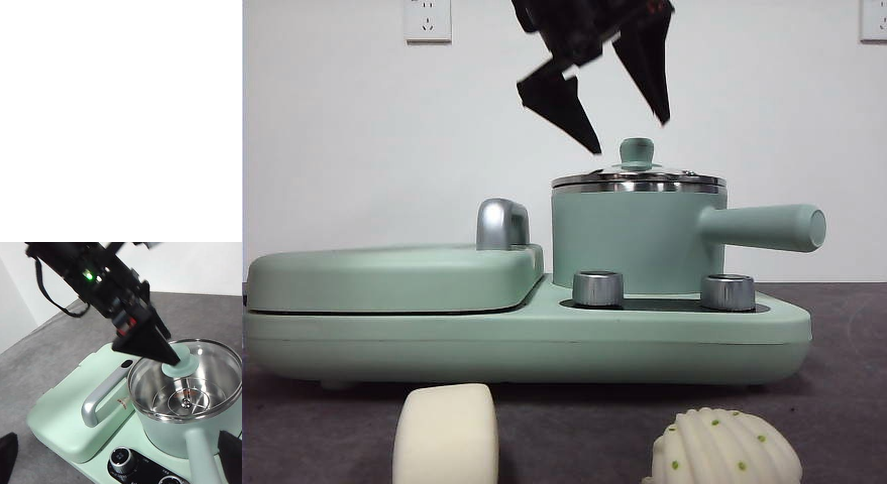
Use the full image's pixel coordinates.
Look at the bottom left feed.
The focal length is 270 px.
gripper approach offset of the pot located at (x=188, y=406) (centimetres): 23
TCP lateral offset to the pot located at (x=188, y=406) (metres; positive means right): 0.10
